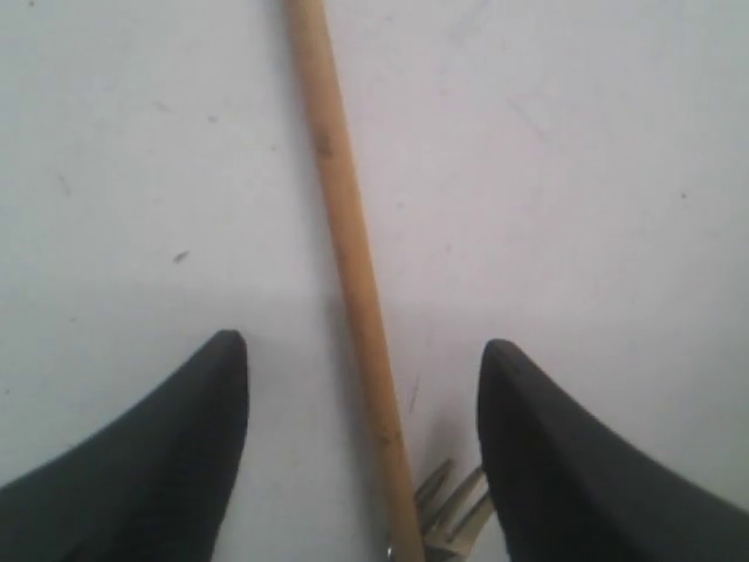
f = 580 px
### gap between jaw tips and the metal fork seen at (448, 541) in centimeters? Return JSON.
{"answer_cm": 6.2}

